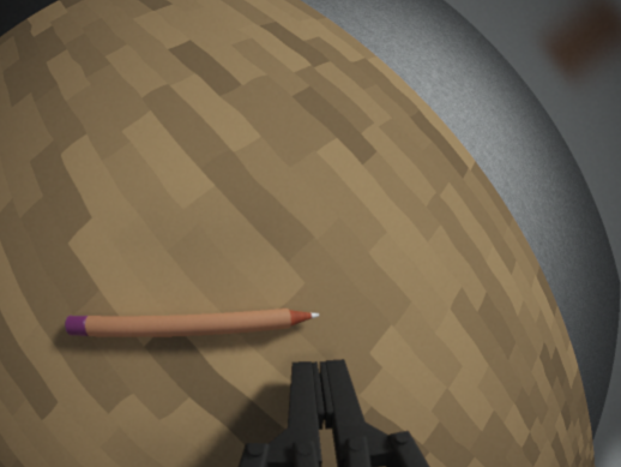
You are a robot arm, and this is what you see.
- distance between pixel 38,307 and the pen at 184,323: 3.0 in
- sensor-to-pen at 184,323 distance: 3.9 in
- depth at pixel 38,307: 3.2 in
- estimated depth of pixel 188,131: 5.2 in
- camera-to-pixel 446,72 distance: 66.6 in
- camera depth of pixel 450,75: 66.9 in
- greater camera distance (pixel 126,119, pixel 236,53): Pixel 236,53
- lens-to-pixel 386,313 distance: 5.5 in
